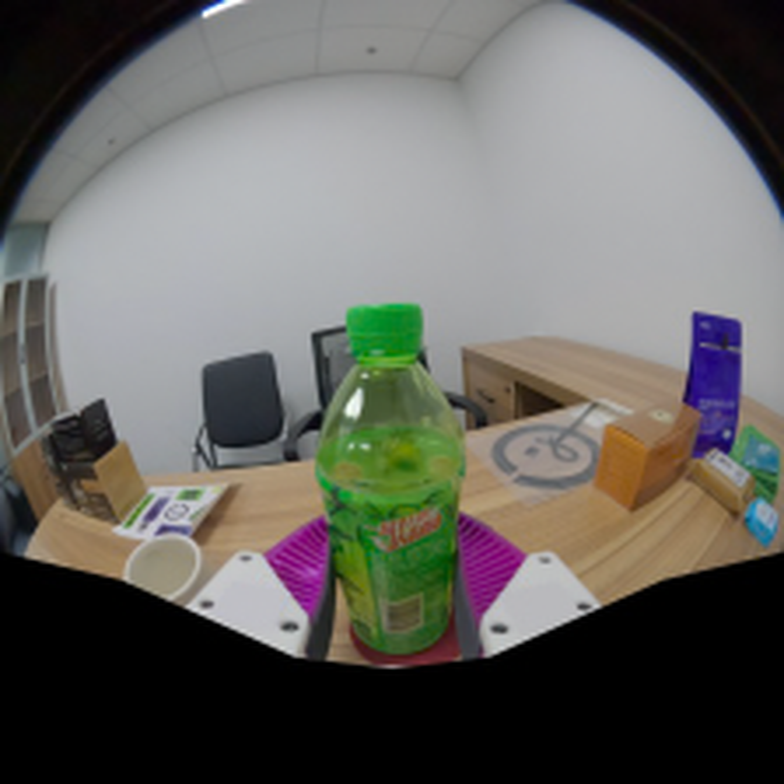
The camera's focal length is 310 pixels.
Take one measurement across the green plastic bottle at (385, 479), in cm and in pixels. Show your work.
Actual span ≈ 5.0 cm
Edge pixels: (316, 479), (463, 479)
Span in the image = 463 - 316 = 147 px
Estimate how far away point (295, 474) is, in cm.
40.3
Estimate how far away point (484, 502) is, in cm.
29.5
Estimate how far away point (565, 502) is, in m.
0.265
